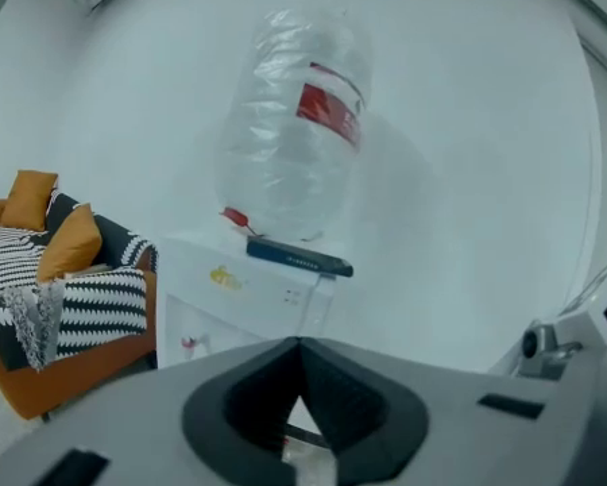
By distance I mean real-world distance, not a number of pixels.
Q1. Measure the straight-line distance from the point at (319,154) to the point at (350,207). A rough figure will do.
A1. 27 cm

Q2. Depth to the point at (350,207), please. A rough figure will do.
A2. 55 cm

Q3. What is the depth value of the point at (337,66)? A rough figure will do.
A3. 27 cm

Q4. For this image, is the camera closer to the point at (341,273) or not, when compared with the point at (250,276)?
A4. no

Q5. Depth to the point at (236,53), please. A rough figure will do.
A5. 58 cm

